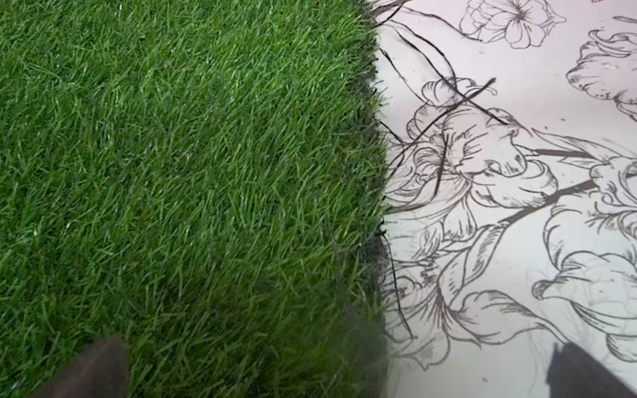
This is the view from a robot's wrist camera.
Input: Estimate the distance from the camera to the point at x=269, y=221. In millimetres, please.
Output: 187 millimetres.
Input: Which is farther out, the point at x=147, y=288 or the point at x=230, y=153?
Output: The point at x=230, y=153.
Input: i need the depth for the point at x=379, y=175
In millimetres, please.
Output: 195 millimetres.
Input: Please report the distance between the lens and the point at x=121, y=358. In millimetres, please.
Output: 98 millimetres.
